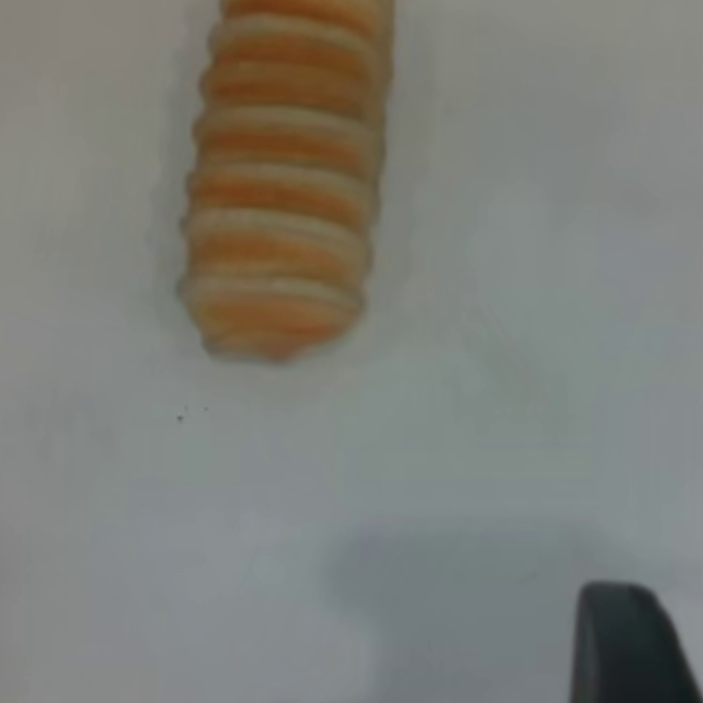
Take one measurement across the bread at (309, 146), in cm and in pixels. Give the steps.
Real size ~ 6.4 cm
Endpoints: (193, 134), (384, 154)
Size in pixels = sqrt((384 - 193)**2 + (154 - 134)**2) = 192 px
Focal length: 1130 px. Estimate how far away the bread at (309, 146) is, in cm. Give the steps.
Depth = focal length * real size / size in pixels = 1130 * 6.4 / 192 = 37.7 cm
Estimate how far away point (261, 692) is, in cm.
37.3
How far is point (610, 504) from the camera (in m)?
0.392
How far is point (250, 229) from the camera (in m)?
0.358
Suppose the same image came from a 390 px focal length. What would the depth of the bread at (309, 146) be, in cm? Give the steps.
Depth = focal length * real size / size in pixels = 390 * 6.4 / 192 = 13.0 cm
